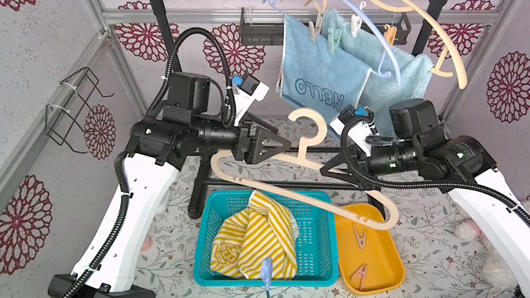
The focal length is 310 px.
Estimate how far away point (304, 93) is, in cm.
85.9
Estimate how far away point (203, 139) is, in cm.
53.9
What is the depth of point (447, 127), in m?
1.275
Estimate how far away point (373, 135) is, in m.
0.557
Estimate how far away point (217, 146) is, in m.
0.554
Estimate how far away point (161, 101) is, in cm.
51.2
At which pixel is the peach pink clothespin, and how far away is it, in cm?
(361, 240), 90.3 cm
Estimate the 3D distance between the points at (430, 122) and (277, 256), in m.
0.518
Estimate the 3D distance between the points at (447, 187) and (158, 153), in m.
0.431
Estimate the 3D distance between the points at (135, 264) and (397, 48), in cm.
61.2
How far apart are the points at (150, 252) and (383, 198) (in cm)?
67.9
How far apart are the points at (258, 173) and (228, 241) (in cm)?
27.1
